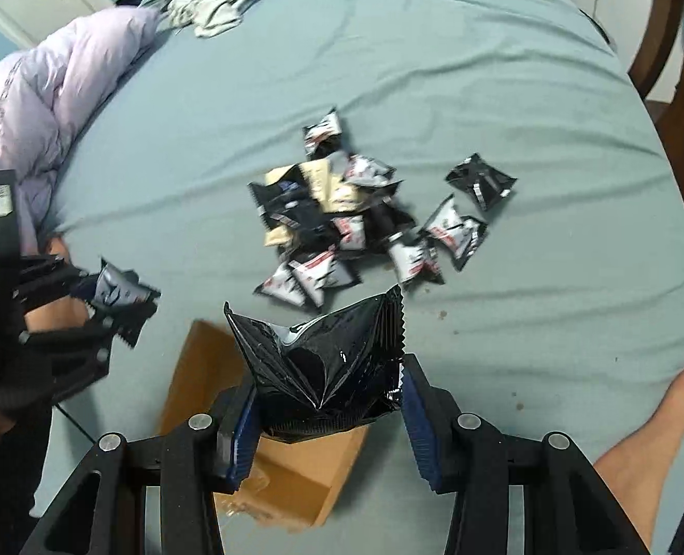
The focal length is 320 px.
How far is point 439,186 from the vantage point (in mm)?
305

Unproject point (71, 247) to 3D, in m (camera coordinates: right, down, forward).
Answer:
(-0.480, -0.054, 0.422)

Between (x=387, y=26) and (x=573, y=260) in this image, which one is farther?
(x=387, y=26)

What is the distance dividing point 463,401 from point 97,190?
0.619 meters

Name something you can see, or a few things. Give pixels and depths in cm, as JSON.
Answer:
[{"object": "blue-green sheet", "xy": [515, 100], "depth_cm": 31.4}, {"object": "open cardboard box", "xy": [210, 369], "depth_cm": 28.1}, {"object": "black snack packet", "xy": [324, 369], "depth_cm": 9.8}]

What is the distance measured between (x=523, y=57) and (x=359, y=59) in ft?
0.802

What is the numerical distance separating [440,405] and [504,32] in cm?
55.0

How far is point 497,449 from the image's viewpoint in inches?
2.45

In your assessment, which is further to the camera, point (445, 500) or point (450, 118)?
point (450, 118)

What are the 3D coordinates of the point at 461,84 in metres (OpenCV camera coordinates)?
(0.155, -0.245, 0.338)

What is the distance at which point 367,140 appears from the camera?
0.342m

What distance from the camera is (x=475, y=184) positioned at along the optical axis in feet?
0.950

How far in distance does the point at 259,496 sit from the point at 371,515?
11.9cm

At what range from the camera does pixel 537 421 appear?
0.218m

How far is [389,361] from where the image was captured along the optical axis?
0.333 feet

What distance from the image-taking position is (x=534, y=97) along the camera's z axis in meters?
0.309

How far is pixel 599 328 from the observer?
0.225m

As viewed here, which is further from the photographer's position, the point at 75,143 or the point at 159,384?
the point at 75,143
